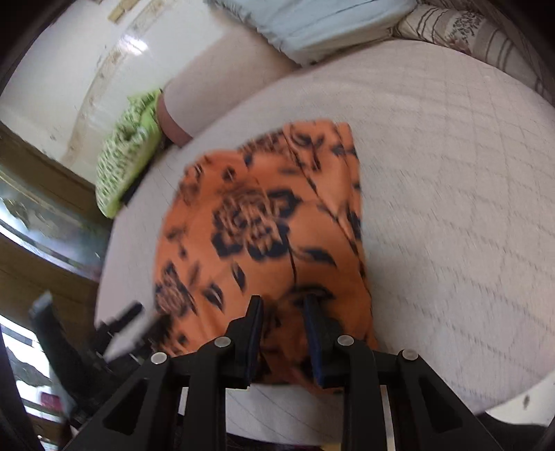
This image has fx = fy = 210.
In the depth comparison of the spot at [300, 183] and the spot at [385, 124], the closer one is the spot at [300, 183].
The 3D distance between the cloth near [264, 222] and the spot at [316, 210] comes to 40 millimetres.
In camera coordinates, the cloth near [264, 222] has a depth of 159 millimetres.
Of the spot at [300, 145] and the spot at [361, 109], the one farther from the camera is the spot at [361, 109].
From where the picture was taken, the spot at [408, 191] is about 157 millimetres away.
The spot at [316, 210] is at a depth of 146 millimetres.
